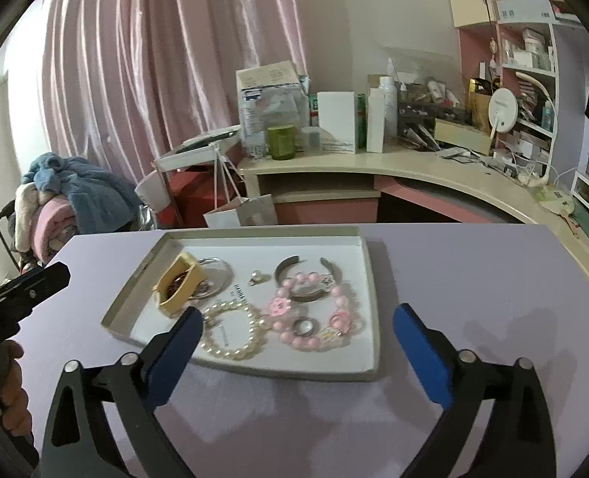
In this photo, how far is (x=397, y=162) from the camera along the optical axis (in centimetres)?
59.2

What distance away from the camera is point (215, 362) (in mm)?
171

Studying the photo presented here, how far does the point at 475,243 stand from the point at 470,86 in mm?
924

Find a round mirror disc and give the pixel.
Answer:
(220, 275)

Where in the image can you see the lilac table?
(473, 283)

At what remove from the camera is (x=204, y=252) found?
333mm

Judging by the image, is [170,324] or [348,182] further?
[348,182]

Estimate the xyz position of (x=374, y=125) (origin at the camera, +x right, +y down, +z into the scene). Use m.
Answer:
(0.233, -0.332, 0.618)

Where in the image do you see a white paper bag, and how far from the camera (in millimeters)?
(241, 213), 615 millimeters

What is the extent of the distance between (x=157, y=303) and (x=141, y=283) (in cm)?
7.5

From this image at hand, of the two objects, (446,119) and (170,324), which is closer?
(170,324)

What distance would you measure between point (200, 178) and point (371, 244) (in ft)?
2.128

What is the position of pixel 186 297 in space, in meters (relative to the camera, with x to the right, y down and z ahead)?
(-0.124, 0.066, 0.248)

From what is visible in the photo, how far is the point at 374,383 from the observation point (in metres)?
0.164

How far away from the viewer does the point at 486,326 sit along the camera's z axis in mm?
177

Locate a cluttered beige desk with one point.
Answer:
(376, 163)

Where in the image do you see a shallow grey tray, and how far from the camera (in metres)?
[371, 298], 0.215 metres

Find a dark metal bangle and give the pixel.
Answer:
(299,268)

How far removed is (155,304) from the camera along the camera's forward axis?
0.259 m

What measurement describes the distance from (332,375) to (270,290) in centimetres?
12.8

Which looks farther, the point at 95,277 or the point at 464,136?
the point at 464,136

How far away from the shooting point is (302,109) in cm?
63.3

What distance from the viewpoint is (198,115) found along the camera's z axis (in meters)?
0.869
